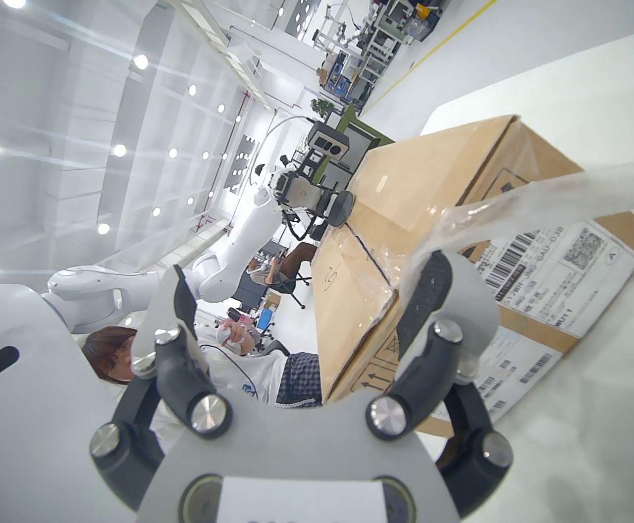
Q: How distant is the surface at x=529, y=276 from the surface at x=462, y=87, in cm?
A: ~256 centimetres
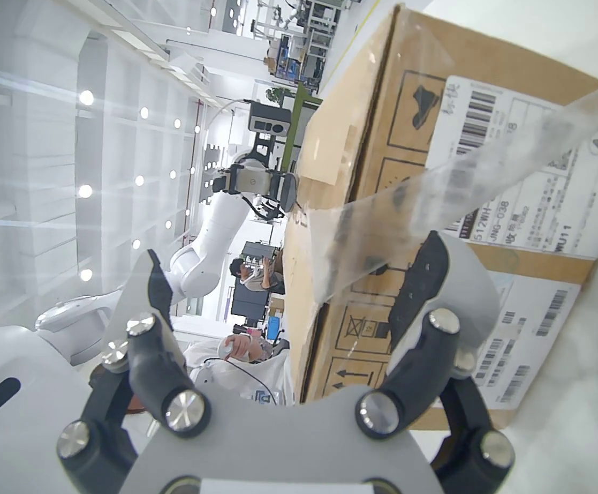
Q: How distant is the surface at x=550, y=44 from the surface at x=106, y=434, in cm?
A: ~34 centimetres
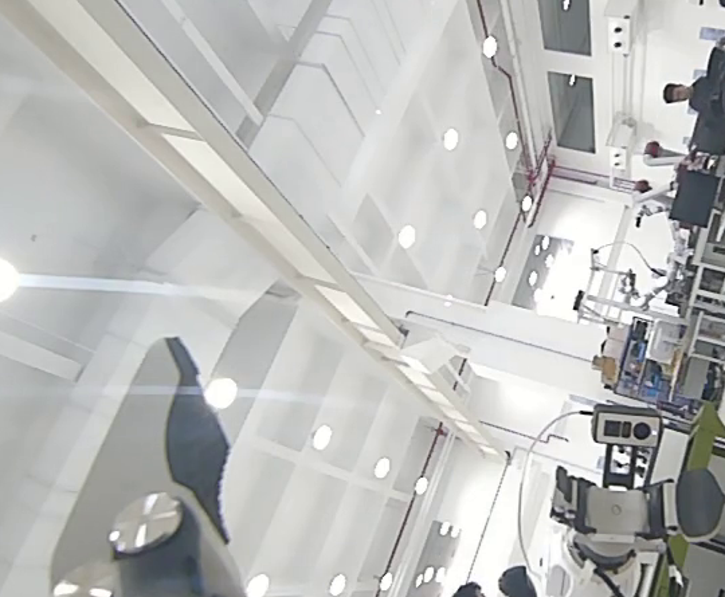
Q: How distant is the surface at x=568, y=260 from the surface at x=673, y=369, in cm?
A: ~163 centimetres
